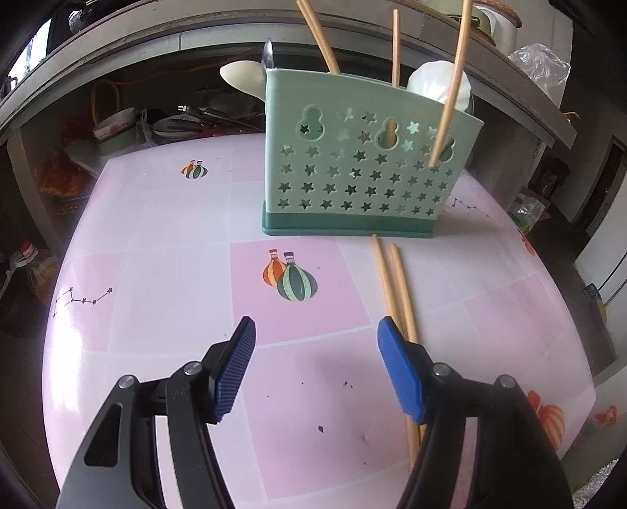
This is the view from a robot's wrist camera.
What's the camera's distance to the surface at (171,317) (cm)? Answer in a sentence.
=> The image puts the surface at (171,317) at a depth of 14.6 centimetres.
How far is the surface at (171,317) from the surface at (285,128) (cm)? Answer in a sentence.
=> distance from the surface at (171,317) to the surface at (285,128) is roughly 15.4 centimetres
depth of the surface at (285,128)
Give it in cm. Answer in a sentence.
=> The distance from the camera to the surface at (285,128) is 14.4 centimetres.
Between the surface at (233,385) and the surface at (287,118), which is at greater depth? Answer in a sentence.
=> Of the two, the surface at (233,385) and the surface at (287,118), the farther is the surface at (287,118).
